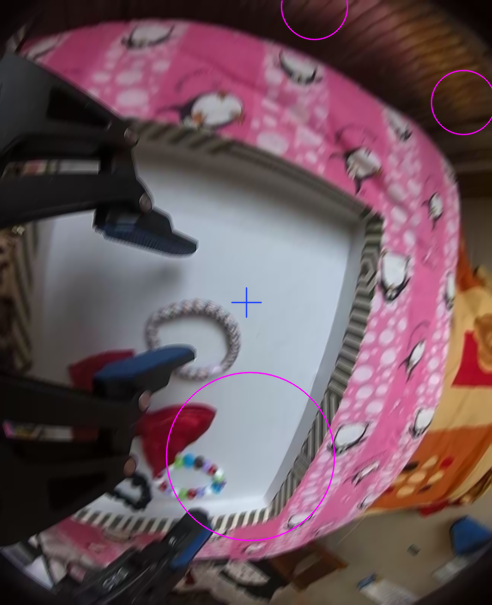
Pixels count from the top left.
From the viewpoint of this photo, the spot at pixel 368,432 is 8.9 inches away.
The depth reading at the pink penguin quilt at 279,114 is 5.6 inches.
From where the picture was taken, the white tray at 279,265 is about 6.5 inches away.
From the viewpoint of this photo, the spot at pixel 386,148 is 6.7 inches away.
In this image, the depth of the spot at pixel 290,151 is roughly 6.0 inches.
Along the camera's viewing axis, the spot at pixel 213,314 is 6.0 inches out.
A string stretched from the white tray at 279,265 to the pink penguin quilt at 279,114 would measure 5.0 inches.
